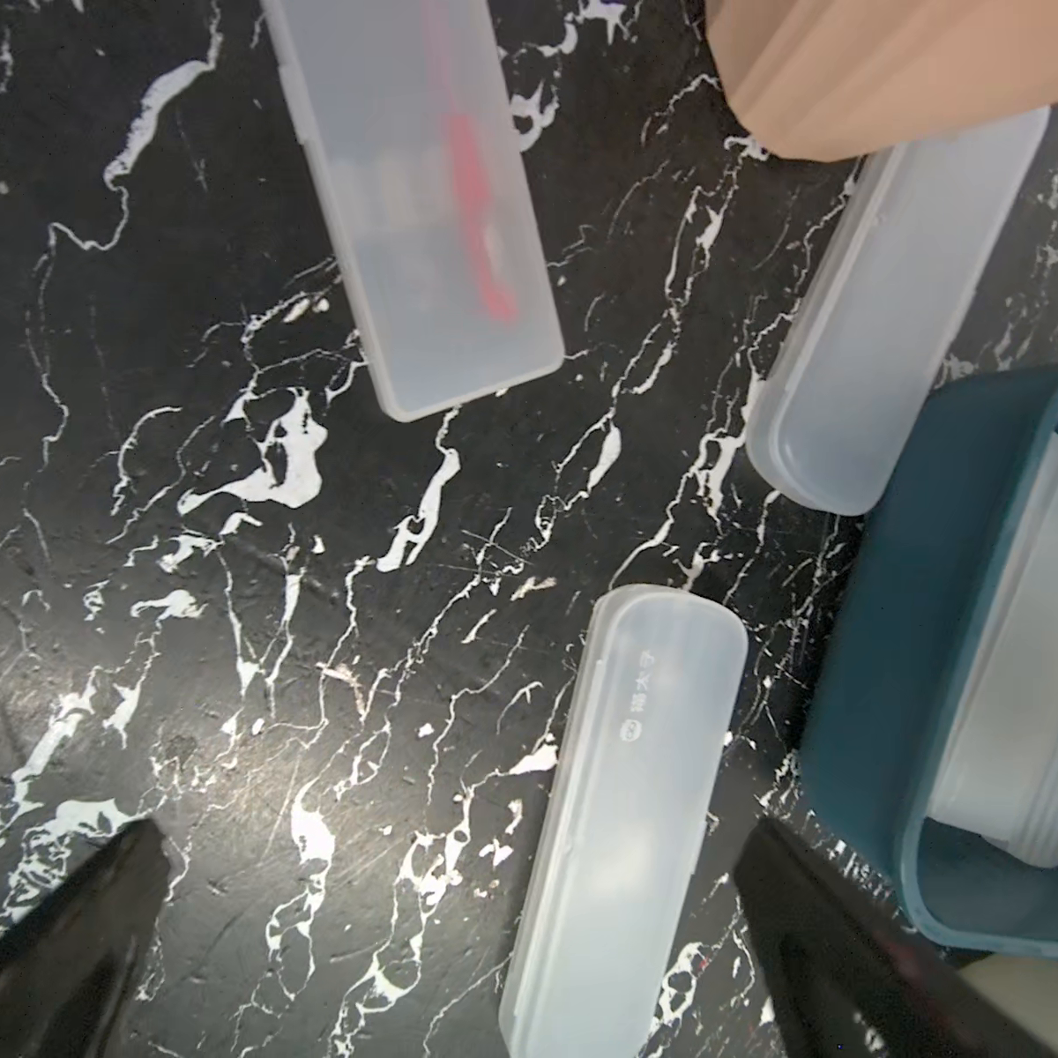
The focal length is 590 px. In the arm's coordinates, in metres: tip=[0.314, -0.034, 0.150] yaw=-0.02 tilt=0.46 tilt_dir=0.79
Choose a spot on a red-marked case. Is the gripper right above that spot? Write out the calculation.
Red-marked case: at (418, 212)
Where the gripper would land: (339, 607)
Error right in the picture ≈ 0.026 m
Error up in the picture ≈ 0.129 m
Picture right, in the arm's axes = (cos(yaw), sin(yaw)) = (cos(-0.02), sin(-0.02)) = (1.000, -0.020)
Picture up, in the arm's axes = (-sin(yaw), cos(yaw)) = (0.020, 1.000)
Move = error right · picture right + error up · picture up = 0.026 · (1.000, -0.020) + 0.129 · (0.020, 1.000) = (0.029, 0.128) m
Target = tip + move = (0.314, -0.034) + (0.029, 0.128) = (0.343, 0.094) m
Length of the move = √(0.029² + 0.128²) = 0.131 m
Lined up (within 0.02 m)? 0.131 ≥ 0.02, so no
